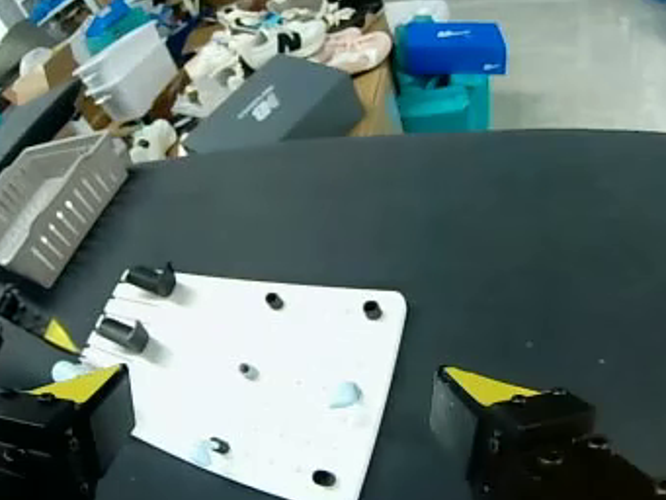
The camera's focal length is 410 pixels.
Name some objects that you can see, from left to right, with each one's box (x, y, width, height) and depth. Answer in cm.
- cardboard box: [4, 43, 72, 62]; 195.6 cm
- black plastic part: [98, 316, 50, 38]; 32.1 cm
- black plastic part: [125, 262, 51, 37]; 36.1 cm
- dark gray shoebox: [184, 55, 179, 99]; 80.1 cm
- blue shoebox: [402, 21, 104, 55]; 113.7 cm

